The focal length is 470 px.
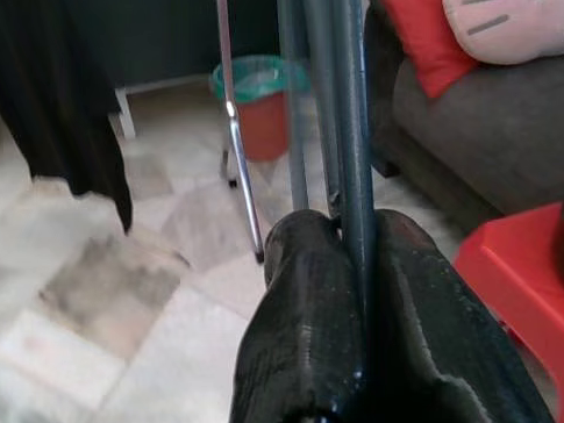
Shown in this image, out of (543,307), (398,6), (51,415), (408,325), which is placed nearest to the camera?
(408,325)

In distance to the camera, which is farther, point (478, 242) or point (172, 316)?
point (172, 316)

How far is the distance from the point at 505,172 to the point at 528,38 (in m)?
0.266

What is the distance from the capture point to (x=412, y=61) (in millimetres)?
1086

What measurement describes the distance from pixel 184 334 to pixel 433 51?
801 millimetres

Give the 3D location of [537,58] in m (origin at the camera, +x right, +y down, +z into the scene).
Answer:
(0.531, -0.318, 0.999)

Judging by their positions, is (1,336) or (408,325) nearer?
(408,325)

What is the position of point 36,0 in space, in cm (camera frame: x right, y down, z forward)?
(-41.4, -35.6, 79.9)

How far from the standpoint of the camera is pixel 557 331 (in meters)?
0.563

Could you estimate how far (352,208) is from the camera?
0.256 feet

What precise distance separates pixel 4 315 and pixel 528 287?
105.0 cm

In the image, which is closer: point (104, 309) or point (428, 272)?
point (428, 272)

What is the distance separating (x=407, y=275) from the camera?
0.221 ft

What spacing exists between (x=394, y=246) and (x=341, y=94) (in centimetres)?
2.8

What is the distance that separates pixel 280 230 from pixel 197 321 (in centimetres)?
98.6

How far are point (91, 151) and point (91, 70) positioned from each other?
0.764 ft

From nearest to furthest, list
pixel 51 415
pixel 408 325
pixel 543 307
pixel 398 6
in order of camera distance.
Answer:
1. pixel 408 325
2. pixel 543 307
3. pixel 51 415
4. pixel 398 6

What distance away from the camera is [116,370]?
0.936 metres

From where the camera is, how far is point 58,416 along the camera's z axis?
0.866 meters

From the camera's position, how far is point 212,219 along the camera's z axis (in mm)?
1290

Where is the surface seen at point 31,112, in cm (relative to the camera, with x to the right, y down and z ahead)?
(-53.5, -21.3, 101.0)

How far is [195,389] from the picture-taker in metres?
0.901

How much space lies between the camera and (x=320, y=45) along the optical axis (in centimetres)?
8.6
